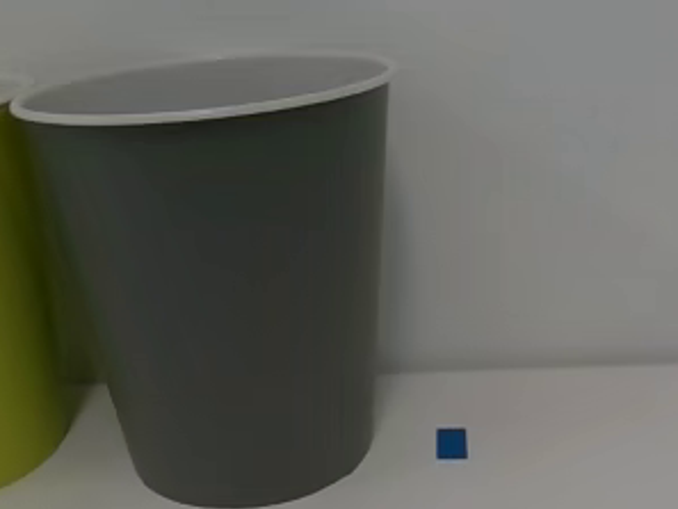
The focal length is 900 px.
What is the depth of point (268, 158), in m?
0.42
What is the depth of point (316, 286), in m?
0.47
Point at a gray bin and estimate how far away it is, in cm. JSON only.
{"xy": [227, 297], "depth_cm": 45.5}
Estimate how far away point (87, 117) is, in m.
0.41
